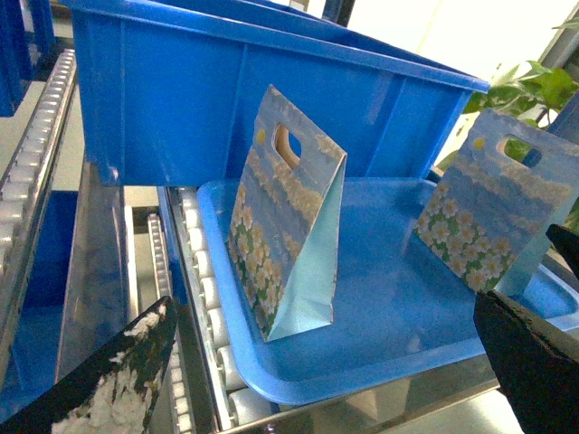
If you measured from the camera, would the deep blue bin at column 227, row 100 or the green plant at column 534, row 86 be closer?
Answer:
deep blue bin
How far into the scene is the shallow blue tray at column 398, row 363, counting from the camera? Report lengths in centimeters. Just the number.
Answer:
24.2
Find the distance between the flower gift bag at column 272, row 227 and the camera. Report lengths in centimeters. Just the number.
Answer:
26.5
